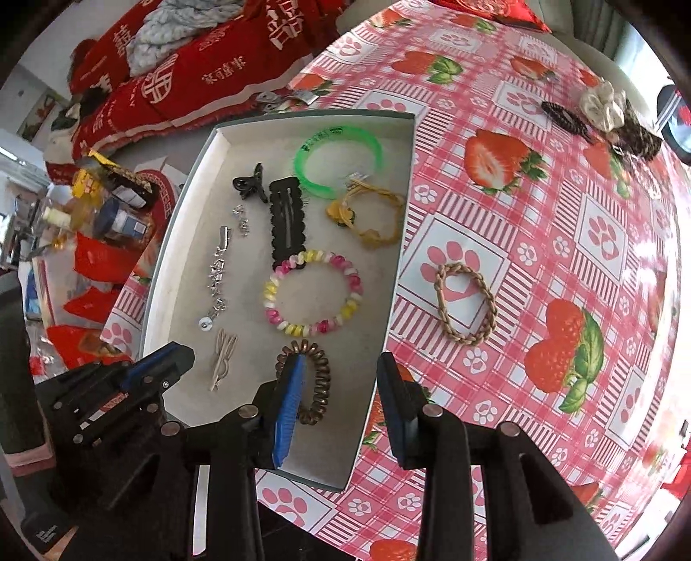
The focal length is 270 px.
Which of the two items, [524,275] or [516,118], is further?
[516,118]

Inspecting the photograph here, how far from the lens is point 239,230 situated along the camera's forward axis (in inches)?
8.82

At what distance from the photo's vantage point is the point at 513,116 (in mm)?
191

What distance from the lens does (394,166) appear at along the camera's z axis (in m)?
0.197

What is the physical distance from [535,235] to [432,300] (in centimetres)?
10.9

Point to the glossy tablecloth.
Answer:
(639,268)

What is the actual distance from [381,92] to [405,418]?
0.304 m

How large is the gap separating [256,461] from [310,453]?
0.132m

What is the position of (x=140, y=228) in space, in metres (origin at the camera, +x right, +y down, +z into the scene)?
(-0.476, -0.160, 0.492)

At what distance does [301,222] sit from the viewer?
206 millimetres

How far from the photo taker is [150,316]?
202mm

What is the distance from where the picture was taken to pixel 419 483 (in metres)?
0.161

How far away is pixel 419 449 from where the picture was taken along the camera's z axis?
6.8 centimetres

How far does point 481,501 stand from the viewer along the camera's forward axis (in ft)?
0.471

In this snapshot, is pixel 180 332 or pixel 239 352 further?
pixel 180 332

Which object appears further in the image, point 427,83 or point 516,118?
point 427,83

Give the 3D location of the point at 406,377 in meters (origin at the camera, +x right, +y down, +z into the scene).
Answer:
(0.048, 0.058, 0.176)

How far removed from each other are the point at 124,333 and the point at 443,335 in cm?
31.9
